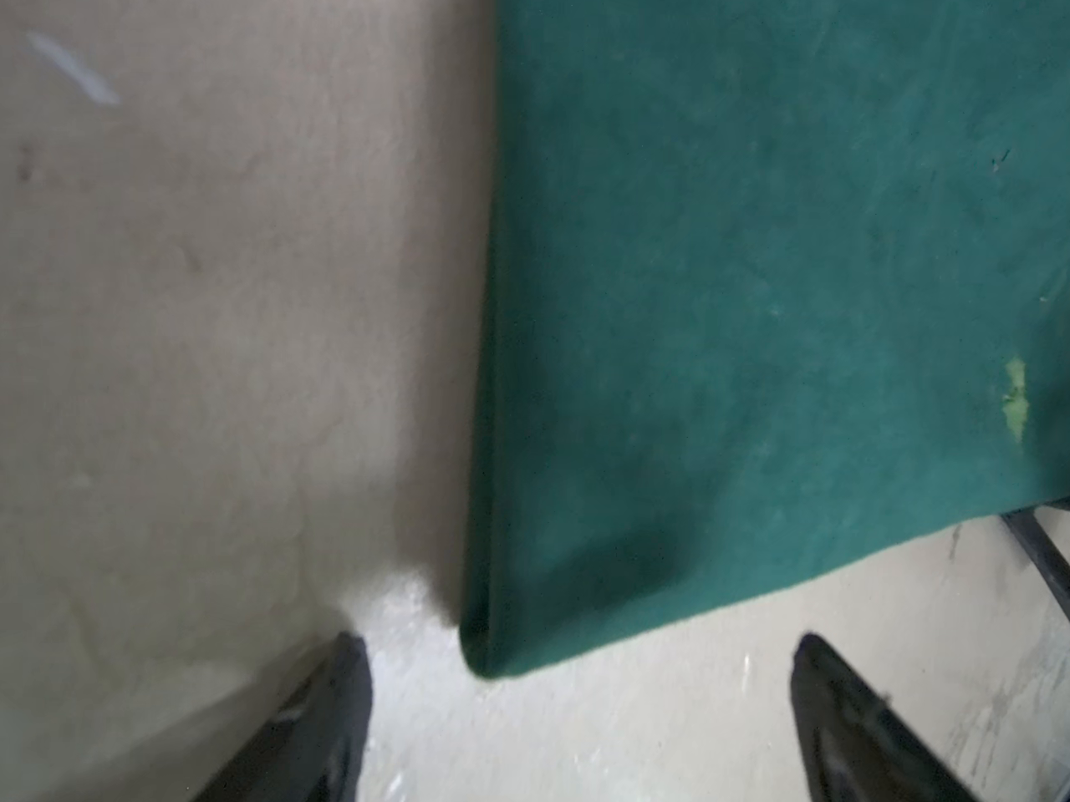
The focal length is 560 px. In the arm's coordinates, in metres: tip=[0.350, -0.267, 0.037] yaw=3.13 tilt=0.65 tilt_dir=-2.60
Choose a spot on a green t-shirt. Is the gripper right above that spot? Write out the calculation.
Green t-shirt: pixel (764, 246)
Spot straight below the gripper: (545, 629)
Error right in the picture ≈ 0.043 m
Error up in the picture ≈ 0.066 m
Picture right, in the arm's axes = (cos(yaw), sin(yaw)) = (cos(3.13), sin(3.13)) = (-1.000, 0.012)
Picture up, in the arm's axes = (-sin(yaw), cos(yaw)) = (-0.012, -1.000)
Move = error right × picture right + error up × picture up = 0.043 × (-1.000, 0.012) + 0.066 × (-0.012, -1.000) = (-0.044, -0.065) m
Goal = tip + move = (0.350, -0.267) + (-0.044, -0.065) = (0.306, -0.332) m
Length of the move = √((-0.044)² + (-0.065)²) = 0.078 m
Lined up (within 0.02 m)? 0.078 ≥ 0.02, so no
